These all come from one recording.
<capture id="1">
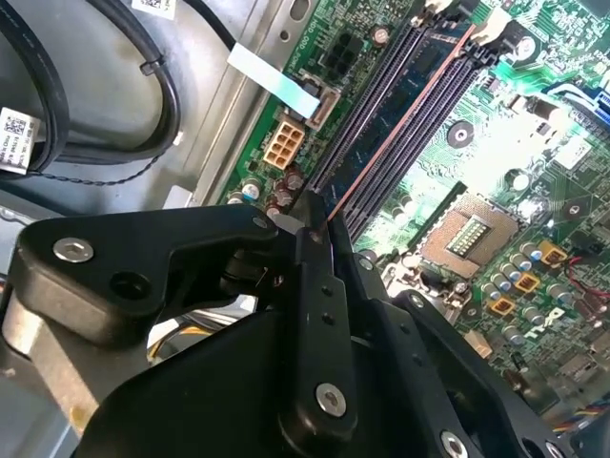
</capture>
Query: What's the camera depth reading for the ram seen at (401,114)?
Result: 13.6 cm
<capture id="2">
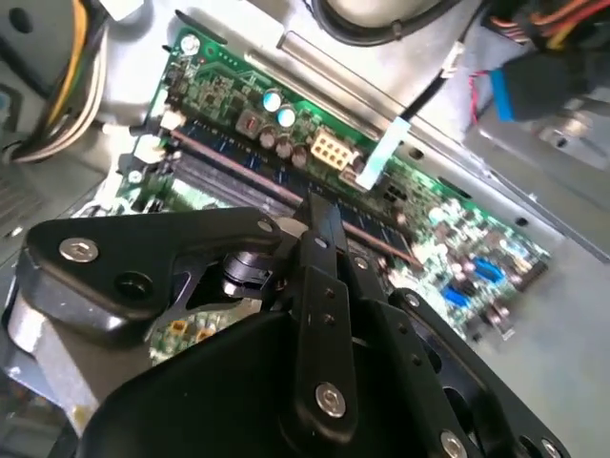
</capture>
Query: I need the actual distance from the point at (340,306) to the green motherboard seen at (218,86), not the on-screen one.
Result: 13.3 cm
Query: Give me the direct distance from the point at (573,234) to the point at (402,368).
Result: 9.2 cm
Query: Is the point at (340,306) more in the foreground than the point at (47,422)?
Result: yes
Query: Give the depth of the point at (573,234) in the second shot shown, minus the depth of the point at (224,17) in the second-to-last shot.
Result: -2.5 cm
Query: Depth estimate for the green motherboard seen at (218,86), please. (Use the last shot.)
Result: 17.8 cm
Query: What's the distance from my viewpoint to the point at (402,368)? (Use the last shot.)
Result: 7.7 cm
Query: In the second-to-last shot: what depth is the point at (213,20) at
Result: 13.7 cm
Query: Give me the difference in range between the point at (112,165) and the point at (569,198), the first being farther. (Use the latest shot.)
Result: 7.6 cm
